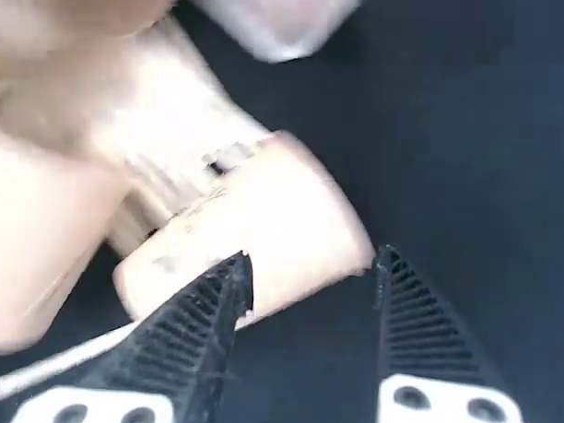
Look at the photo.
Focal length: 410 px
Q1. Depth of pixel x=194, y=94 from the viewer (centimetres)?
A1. 21.3 centimetres.

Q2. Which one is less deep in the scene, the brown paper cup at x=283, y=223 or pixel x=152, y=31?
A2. The brown paper cup at x=283, y=223.

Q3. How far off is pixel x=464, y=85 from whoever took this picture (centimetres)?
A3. 24.0 centimetres.

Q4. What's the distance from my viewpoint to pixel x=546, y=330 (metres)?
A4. 0.262 metres.

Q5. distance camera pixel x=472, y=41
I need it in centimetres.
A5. 23.9 centimetres.

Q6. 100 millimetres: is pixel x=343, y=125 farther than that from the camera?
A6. Yes.

